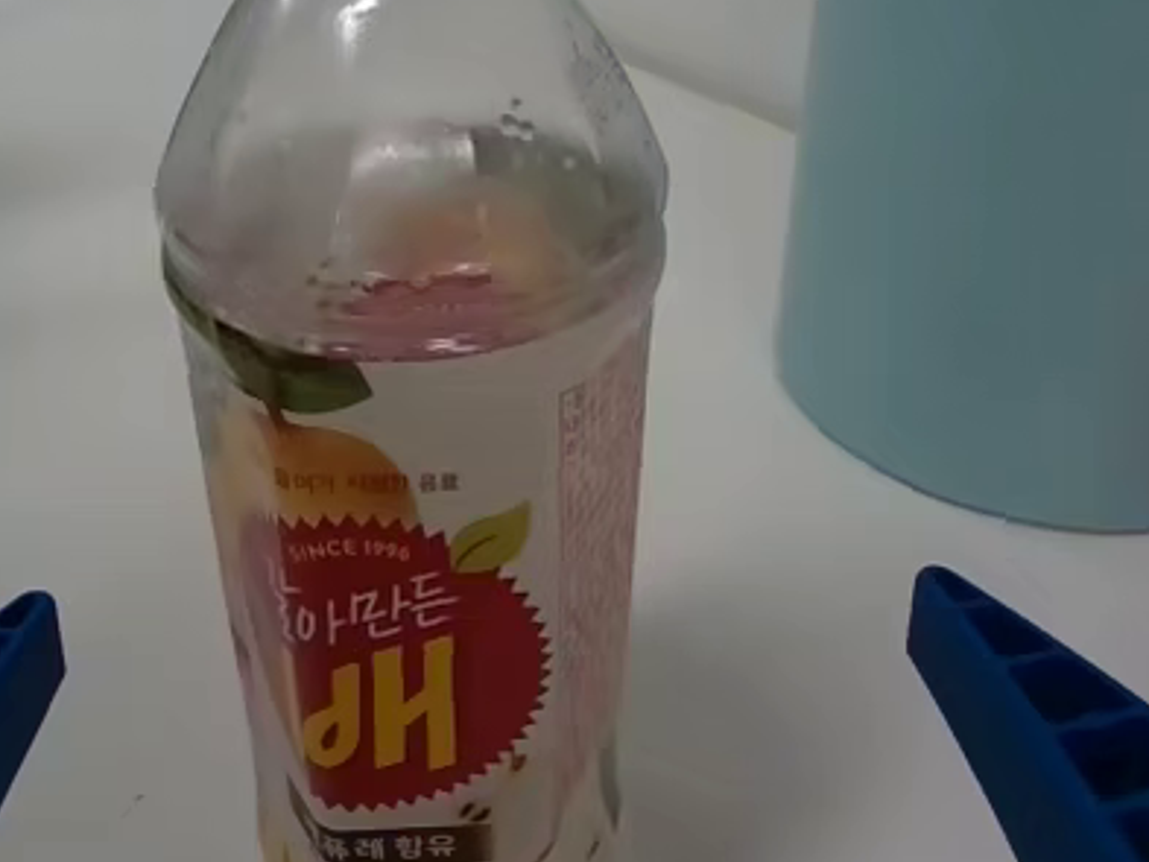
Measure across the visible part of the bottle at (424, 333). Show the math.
Physical span ≈ 6.1 cm
Edge pixels: (179, 323), (649, 343)
Span in pixels = √((649 − 179)² + (343 − 323)²) = 470 px
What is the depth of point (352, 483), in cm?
14.1
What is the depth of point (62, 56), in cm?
64.1
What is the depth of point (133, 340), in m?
0.39
